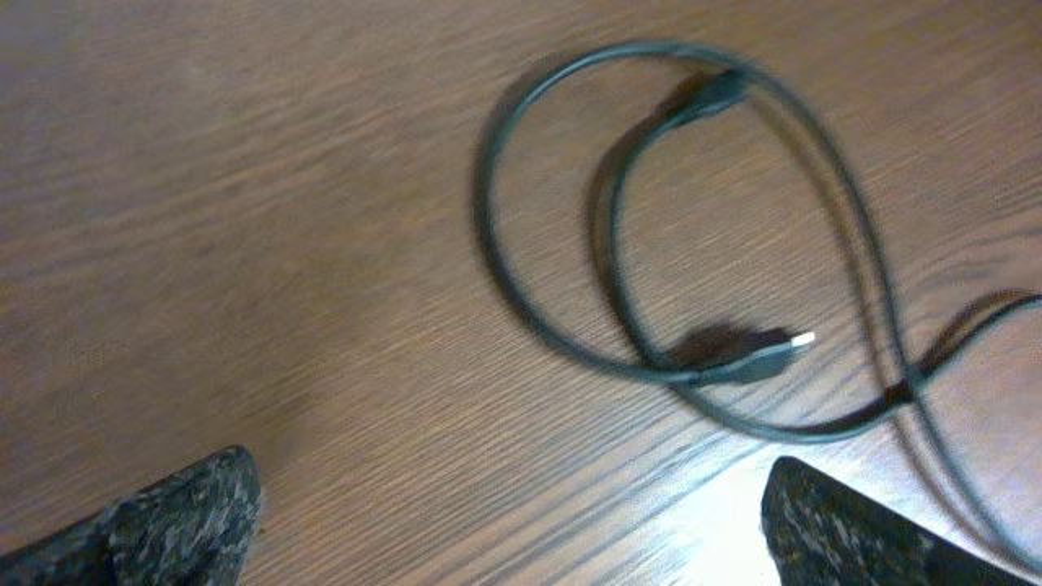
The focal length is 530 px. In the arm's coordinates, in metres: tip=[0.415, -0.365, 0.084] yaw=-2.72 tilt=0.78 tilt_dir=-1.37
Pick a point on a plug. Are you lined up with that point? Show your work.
Plug: pixel (761, 355)
Going straight down, the gripper lands at: (461, 469)
Gap right in the image ~ 0.106 m
Gap up in the image ~ 0.040 m
Image right, in the arm's axes = (cos(yaw), sin(yaw)) = (cos(-2.72), sin(-2.72)) = (-0.912, -0.409)
Image up, in the arm's axes = (-sin(yaw), cos(yaw)) = (0.409, -0.912)
Move = gap right * image right + gap up * image up = 0.106 * (-0.912, -0.409) + 0.040 * (0.409, -0.912) = (-0.080, -0.080) m
Target = tip + move = (0.415, -0.365) + (-0.080, -0.080) = (0.335, -0.445) m
Distance to move = sqrt((-0.080)**2 + (-0.080)**2) = 0.113 m
Lined up (within 0.02 m)? 0.113 >= 0.02, so no
